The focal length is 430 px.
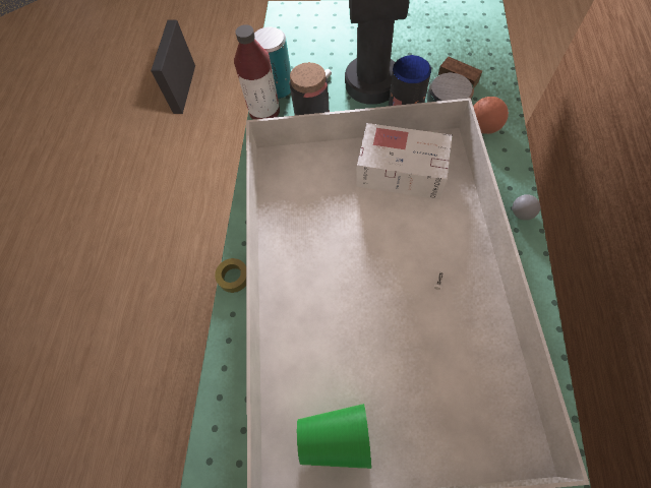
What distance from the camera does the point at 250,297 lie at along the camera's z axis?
62.0cm

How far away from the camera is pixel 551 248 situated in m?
1.145

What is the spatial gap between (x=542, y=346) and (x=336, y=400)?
0.292 m

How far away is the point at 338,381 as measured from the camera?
62.6 centimetres

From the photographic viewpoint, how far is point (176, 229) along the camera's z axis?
1658mm

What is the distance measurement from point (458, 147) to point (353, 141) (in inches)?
7.74

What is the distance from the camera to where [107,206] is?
1.719m

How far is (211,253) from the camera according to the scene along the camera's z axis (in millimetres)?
1604

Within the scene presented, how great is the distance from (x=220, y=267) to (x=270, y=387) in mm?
208

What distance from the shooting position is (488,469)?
0.568 m

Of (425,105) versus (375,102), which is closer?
(425,105)

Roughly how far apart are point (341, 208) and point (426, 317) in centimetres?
23.7

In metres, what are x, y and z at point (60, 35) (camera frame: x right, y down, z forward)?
(-1.363, -1.075, 2.190)

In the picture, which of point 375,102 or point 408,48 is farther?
point 408,48

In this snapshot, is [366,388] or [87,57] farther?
[87,57]

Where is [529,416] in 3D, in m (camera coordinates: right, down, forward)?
(0.284, 0.240, 0.594)

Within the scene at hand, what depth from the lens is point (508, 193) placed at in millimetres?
753

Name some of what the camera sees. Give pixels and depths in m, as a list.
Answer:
- can (409, 80): 0.719 m
- bottle (255, 75): 0.745 m
- jar (309, 88): 0.749 m
- box (404, 161): 0.713 m
